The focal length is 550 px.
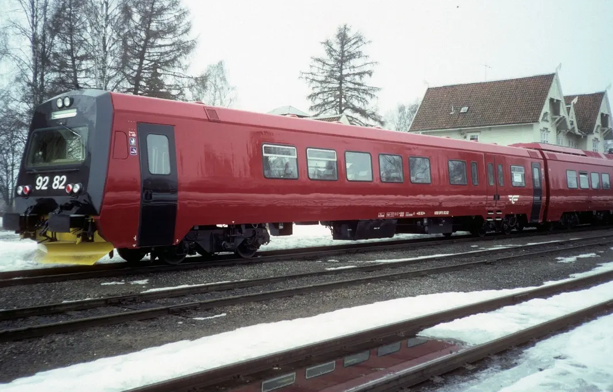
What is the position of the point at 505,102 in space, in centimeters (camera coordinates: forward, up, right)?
(4103, 701, 1493)

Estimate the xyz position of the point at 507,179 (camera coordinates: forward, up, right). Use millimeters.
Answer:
(18818, 556, 6908)

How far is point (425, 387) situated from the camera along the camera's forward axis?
4144mm

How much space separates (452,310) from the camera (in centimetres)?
639

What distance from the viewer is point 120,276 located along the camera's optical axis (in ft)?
30.5

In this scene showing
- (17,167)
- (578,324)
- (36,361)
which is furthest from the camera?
(17,167)

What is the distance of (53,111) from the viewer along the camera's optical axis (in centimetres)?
981

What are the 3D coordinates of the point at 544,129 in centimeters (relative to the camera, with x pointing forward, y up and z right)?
(4087, 496, 1781)

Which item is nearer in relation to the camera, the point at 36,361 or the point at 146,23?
the point at 36,361

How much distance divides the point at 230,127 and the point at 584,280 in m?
6.86

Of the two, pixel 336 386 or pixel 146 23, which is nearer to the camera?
pixel 336 386

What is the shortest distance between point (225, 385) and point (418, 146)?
40.1 ft

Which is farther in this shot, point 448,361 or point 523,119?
point 523,119

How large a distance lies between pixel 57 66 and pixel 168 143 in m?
16.8

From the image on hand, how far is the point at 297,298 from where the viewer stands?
25.1ft

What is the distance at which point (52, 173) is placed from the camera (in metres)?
9.37

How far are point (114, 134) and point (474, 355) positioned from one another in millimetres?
6588

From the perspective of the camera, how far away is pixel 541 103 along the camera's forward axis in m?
39.1

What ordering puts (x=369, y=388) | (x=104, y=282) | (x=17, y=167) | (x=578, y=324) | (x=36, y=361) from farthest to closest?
(x=17, y=167), (x=104, y=282), (x=578, y=324), (x=36, y=361), (x=369, y=388)

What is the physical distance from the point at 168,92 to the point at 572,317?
21.9 m

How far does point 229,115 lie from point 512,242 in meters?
10.2

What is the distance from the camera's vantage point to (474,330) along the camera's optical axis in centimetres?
571

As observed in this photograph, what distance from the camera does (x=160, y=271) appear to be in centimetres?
973
